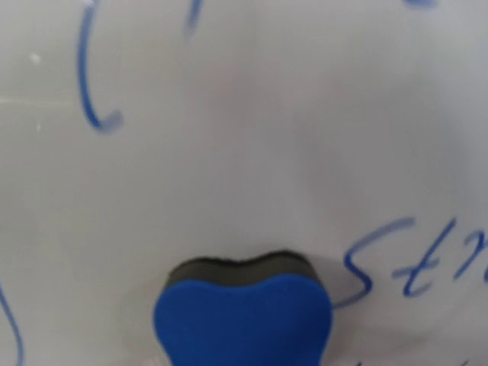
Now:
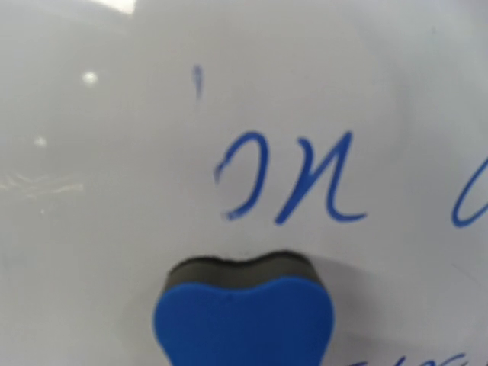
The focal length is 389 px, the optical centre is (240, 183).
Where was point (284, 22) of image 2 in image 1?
out of view
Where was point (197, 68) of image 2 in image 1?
out of view
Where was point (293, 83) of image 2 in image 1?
out of view
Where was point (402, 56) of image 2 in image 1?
out of view
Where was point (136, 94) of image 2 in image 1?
out of view
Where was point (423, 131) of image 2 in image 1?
out of view
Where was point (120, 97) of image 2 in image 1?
out of view
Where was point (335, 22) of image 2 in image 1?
out of view
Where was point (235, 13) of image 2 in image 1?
out of view
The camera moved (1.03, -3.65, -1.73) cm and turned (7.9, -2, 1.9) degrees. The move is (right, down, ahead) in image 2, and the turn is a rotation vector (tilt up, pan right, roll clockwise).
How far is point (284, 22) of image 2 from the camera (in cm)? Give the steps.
Same point in image 1: out of view, so can't triangulate
Depth: about 8.3 cm
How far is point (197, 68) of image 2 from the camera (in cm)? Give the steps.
Same point in image 1: out of view, so can't triangulate
Depth: about 8.4 cm
